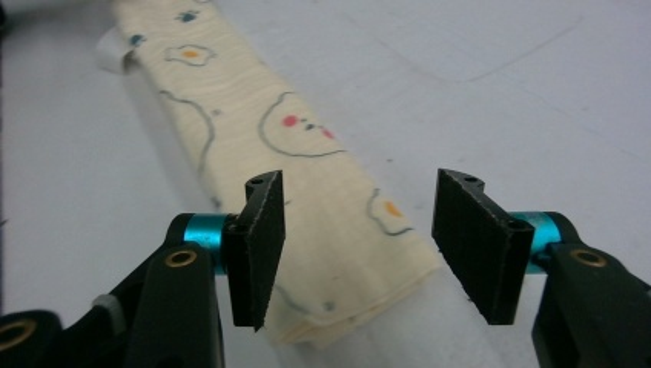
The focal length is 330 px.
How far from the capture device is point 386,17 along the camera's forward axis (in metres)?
0.262

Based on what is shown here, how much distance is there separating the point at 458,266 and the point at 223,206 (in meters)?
0.114

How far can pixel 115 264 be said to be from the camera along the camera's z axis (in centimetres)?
16.3

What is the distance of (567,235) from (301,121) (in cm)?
13.9

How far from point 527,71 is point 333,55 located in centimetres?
12.9

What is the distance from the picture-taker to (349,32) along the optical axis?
0.256 m

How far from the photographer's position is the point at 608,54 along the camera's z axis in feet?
0.711

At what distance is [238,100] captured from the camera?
20.2 centimetres

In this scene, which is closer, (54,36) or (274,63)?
(274,63)

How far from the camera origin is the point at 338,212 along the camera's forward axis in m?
0.152

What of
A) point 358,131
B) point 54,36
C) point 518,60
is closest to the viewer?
point 358,131

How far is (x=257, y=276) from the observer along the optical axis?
7.2cm

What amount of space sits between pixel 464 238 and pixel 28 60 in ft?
1.209

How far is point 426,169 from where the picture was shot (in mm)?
178

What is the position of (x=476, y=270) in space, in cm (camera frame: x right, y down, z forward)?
(3.7, 2.1, 8.1)

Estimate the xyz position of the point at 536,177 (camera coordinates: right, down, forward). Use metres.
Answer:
(0.109, -0.004, 0.169)

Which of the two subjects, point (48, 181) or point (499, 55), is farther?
point (499, 55)

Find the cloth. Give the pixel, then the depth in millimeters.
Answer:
(338,261), 141 millimeters
